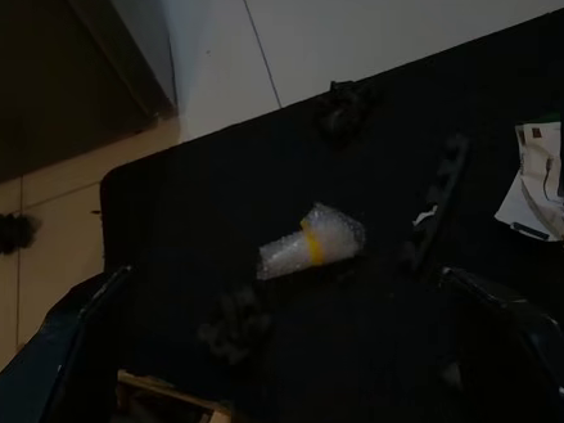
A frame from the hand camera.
Which object lies further away from the lens, the spot at (436,239) or the spot at (258,140)?
[A] the spot at (258,140)
[B] the spot at (436,239)
Answer: [A]
camera to the spot at (352,160) distance pls
[A] 105.8 centimetres
[B] 69.8 centimetres
Answer: [B]
In this picture, how far from the camera is the spot at (436,199)?
[A] 38.2 centimetres
[B] 23.3 centimetres
[C] 62.6 centimetres
Answer: [C]
I'd like to know the distance between the spot at (131,57) and the spot at (89,21).
[A] 7.4 centimetres
[B] 13.1 centimetres
Answer: [A]
I'd like the distance from the camera to the spot at (89,21).
[A] 64.9 centimetres
[B] 38.2 centimetres
Answer: [A]
Tell me the distance from the viewpoint to the spot at (388,180).
[A] 125.6 centimetres
[B] 235.8 centimetres
[C] 66.9 centimetres
[D] 35.7 centimetres
Answer: [C]
